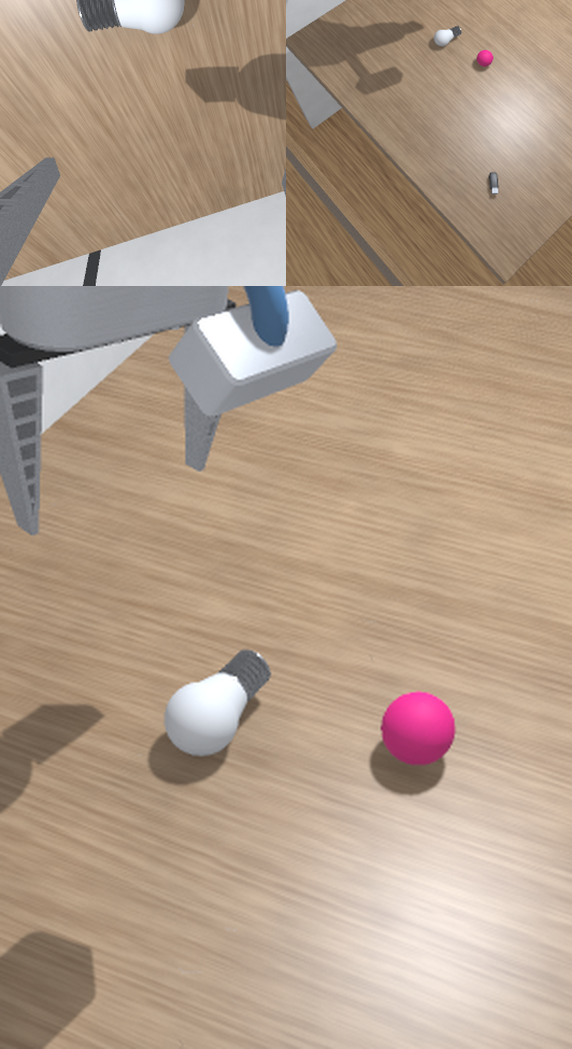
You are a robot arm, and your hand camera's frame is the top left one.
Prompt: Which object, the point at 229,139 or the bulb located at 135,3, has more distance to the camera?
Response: It's the point at 229,139.

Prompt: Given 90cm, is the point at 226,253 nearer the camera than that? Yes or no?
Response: Yes

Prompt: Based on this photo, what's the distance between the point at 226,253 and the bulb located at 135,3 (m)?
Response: Just about 0.401m.

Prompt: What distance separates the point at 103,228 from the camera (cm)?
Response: Roughly 38.6cm from the viewpoint.

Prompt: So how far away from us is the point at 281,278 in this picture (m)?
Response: Around 0.366m.

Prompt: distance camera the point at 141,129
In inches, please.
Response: Estimated at 11.5in.

